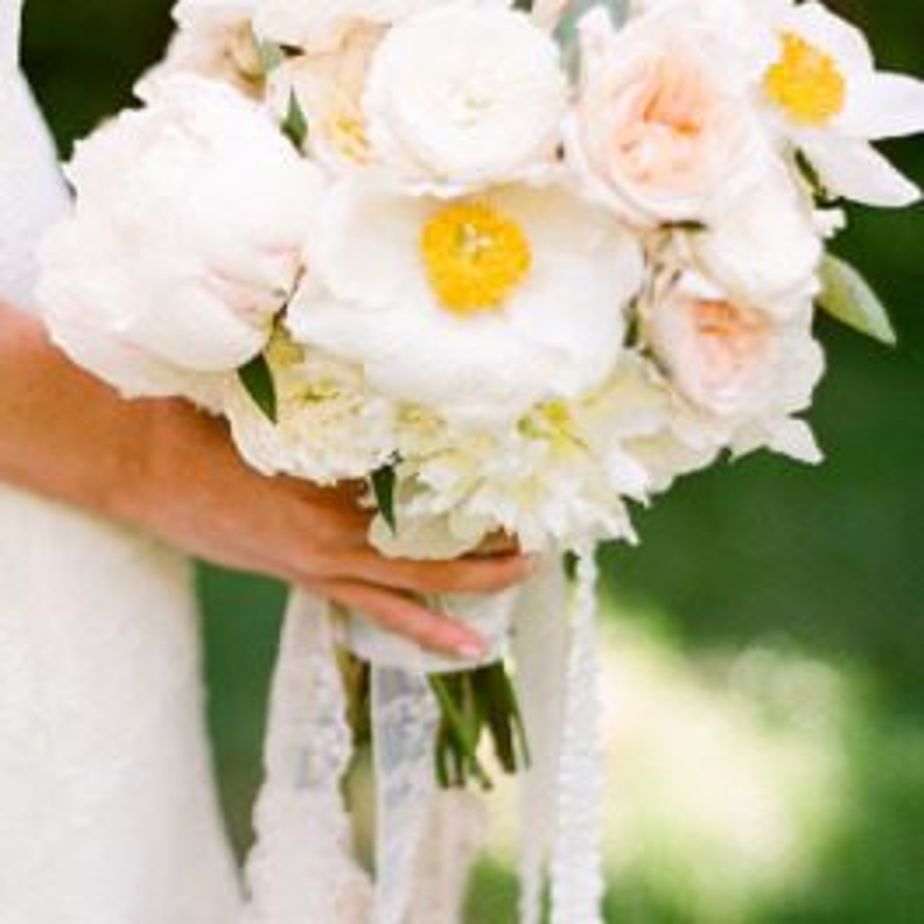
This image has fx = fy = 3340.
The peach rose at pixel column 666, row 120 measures 0.08 m across.
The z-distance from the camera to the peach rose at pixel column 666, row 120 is 1.22 m.
